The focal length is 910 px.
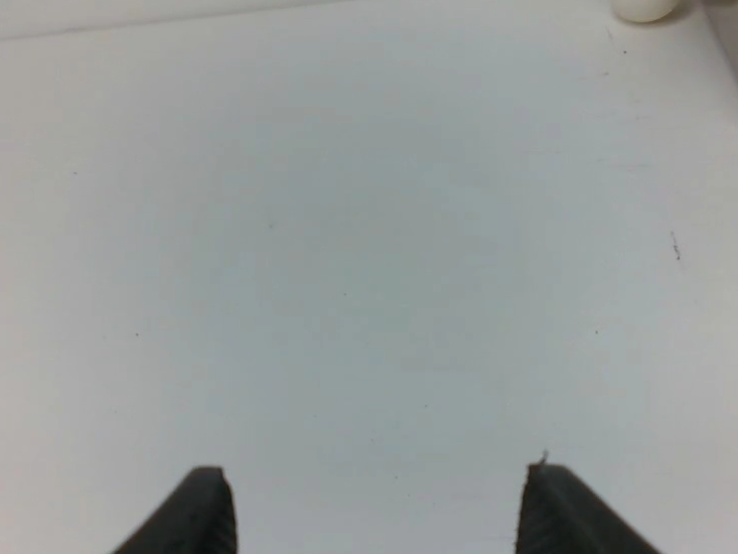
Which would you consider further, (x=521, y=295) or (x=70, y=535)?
(x=521, y=295)

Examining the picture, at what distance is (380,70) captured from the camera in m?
0.510

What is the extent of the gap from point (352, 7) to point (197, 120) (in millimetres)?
144

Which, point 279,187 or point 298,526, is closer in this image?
point 298,526

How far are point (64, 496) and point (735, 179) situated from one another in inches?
11.65

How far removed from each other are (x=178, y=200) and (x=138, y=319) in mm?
84

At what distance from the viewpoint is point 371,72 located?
1.670ft

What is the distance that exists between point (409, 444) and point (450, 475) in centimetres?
1.9

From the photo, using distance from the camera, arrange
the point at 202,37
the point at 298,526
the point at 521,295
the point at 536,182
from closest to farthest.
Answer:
the point at 298,526, the point at 521,295, the point at 536,182, the point at 202,37

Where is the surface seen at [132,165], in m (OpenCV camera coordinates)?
(-0.121, -0.057, 0.467)

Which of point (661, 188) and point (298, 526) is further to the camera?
point (661, 188)

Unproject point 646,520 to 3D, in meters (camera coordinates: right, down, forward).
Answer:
(0.083, 0.073, 0.271)

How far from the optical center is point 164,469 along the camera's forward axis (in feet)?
1.015

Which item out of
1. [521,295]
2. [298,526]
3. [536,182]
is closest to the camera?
[298,526]

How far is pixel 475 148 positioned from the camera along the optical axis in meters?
0.437

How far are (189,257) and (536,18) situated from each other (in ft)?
0.852

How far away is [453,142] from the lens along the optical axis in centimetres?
44.3

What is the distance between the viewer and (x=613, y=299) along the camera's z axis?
345 millimetres

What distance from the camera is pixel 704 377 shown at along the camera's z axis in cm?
31.1

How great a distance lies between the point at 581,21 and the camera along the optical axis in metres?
0.519

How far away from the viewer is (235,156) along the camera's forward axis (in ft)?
1.509

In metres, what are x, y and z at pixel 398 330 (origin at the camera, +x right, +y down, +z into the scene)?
(0.011, 0.021, 0.348)

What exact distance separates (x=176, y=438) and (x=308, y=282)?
0.090 metres
